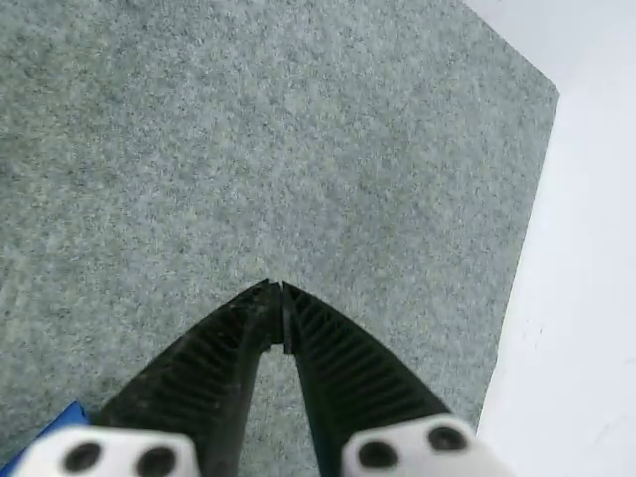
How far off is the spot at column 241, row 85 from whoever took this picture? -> Depth: 30.3 centimeters.
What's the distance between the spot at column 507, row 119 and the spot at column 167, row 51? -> I get 31.1 centimeters.
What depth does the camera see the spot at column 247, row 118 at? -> Looks like 30.5 centimeters.
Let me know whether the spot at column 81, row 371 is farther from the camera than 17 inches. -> No.
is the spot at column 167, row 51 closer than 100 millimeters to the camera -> No.
